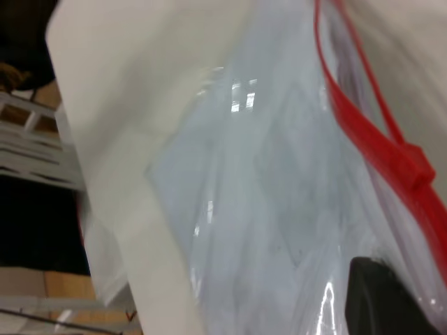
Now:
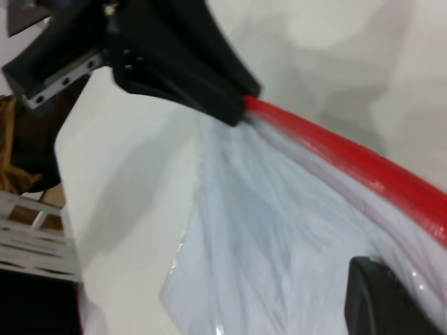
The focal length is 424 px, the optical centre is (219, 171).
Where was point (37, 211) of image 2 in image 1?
[28, 111]
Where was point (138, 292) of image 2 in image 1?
[158, 221]
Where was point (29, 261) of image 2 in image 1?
[24, 166]
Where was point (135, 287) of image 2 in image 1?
[153, 214]
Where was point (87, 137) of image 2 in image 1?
[88, 30]
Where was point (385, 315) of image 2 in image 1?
on the gripper
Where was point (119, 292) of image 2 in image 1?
[133, 217]
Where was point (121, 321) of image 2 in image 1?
[137, 250]
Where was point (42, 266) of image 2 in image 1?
[38, 172]
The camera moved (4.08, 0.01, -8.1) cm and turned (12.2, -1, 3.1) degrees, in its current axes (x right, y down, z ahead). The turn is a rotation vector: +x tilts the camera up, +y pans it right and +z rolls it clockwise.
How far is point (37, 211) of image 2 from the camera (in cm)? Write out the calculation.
Same point in image 1: (28, 111)
Lens distortion: small
With the camera's turn undone = (28, 111) rotated by (-12.2, 1, -3.1) degrees = (37, 212)
Shift in y = 212 − 211 = 1 px, too small to triangulate
Depth by eye ≈ 159.6 cm
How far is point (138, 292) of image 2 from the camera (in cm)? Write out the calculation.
Same point in image 1: (158, 221)
Lens distortion: small
With the camera's turn undone = (158, 221) rotated by (-12.2, 1, -3.1) degrees = (168, 319)
Shift in x = 168 − 138 = 30 px
Pixels from centre = 168 − 219 = -51 px
Depth = (focal length × move right − pixels from centre × move ahead) ÷ shift = (424 × 4.08 − (-51) × (-8.1)) ÷ 30 = (1729.92 − 413.1) ÷ 30 = 1316.82 ÷ 30 = 43.9 cm
